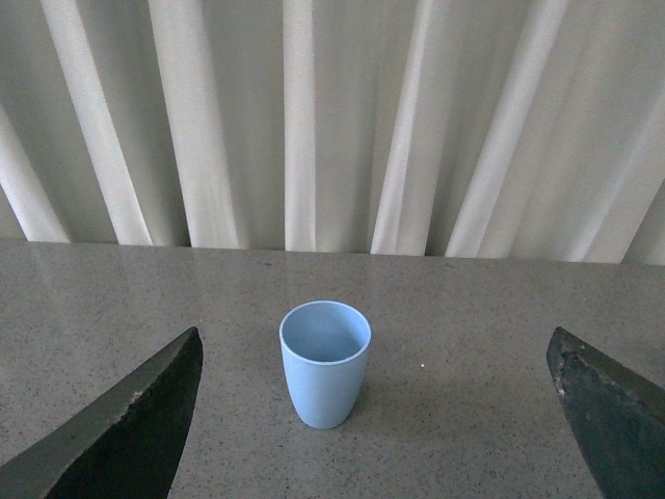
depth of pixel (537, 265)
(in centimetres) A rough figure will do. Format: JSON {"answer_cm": 64}
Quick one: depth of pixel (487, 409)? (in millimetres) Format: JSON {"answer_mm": 413}
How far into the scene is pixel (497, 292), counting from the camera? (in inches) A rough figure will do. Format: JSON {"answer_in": 23}
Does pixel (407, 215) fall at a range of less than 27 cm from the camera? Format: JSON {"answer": false}
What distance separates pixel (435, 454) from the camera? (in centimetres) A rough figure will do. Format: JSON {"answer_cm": 37}
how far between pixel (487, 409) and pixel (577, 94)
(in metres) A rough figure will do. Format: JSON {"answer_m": 0.41}
